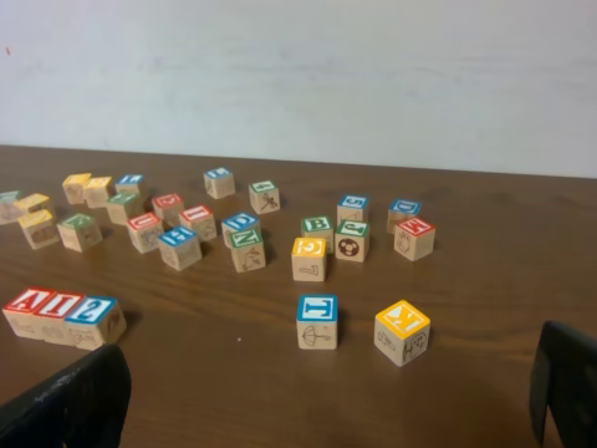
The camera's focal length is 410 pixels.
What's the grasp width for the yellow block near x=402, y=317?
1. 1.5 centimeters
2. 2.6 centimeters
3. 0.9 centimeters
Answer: 2
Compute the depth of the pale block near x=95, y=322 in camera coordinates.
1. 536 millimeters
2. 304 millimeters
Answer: 2
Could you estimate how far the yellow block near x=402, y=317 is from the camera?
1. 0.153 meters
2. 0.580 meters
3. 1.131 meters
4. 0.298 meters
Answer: 4
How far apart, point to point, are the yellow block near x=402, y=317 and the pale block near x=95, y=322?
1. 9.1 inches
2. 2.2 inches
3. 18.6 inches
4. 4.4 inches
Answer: 1
